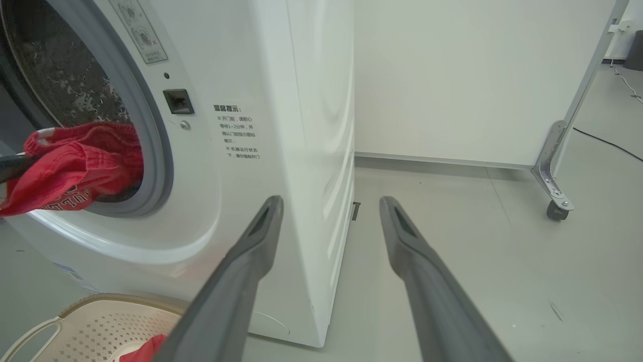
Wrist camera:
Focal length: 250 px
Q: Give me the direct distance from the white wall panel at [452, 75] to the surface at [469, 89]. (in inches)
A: Best guess: 2.6 inches.
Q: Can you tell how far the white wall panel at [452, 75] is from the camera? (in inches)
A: It's about 27.0 inches away.
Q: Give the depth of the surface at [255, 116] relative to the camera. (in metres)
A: About 0.183 metres from the camera.
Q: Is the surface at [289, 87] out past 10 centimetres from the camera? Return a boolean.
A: true
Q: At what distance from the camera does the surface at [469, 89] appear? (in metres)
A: Depth: 0.696 metres.
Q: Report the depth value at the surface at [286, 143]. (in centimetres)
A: Approximately 20.2 centimetres.
